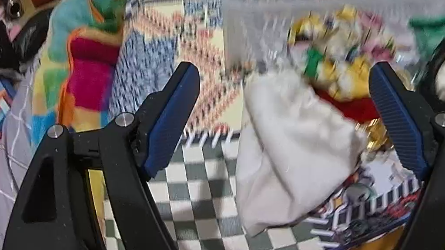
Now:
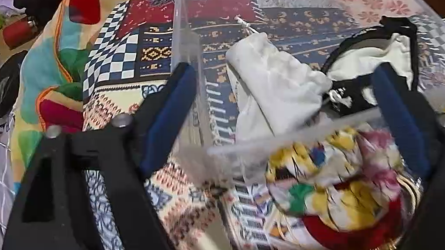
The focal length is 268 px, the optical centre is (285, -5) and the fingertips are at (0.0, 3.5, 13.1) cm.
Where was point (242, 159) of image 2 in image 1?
[270, 24]
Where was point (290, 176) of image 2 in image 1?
[306, 39]
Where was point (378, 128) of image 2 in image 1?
[373, 14]
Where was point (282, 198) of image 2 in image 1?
[298, 61]
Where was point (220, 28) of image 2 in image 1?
out of view
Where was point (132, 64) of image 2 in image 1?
out of view
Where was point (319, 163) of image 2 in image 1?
[328, 28]
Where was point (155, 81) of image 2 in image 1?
out of view
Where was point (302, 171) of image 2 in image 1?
[316, 33]
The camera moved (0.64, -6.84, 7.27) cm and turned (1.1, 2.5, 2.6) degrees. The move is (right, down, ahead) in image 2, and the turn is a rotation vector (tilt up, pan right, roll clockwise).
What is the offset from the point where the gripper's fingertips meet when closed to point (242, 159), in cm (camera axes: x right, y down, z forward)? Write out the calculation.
In image 1: (270, 24)
Lens distortion: too large to triangulate
Estimated depth ≈ 13.4 cm
Right of the camera ≈ -2.5 cm
Down from the camera ≈ 9.6 cm
From the fingertips = (right, down, depth) - fingertips = (-2.5, 9.6, 13.4) - (0.0, 3.5, 13.1) = (-2.5, 6.1, 0.3) cm
Is that point where the fingertips would close? no
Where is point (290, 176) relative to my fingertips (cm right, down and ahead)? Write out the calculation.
In image 1: (306, 39)
Lens distortion: too large to triangulate
Estimated depth ≈ 13.0 cm
Right of the camera ≈ 0.3 cm
Down from the camera ≈ 10.5 cm
From the fingertips = (right, down, depth) - fingertips = (0.3, 10.5, 13.0) - (0.0, 3.5, 13.1) = (0.3, 7.0, -0.1) cm
Is that point where the fingertips would close? no
